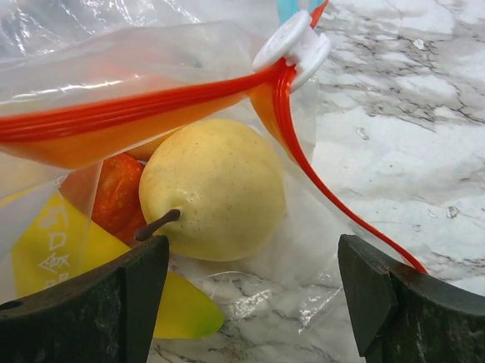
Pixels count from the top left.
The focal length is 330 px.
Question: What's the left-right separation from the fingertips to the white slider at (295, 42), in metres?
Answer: Just about 0.016 m right.

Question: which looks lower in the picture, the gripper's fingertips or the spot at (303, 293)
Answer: In the picture, the spot at (303, 293) appears lower than the gripper's fingertips.

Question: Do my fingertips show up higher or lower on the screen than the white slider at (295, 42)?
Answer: The fingertips are lower in the camera image.

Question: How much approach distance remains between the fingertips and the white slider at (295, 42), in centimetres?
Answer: Around 2.3 cm to go.

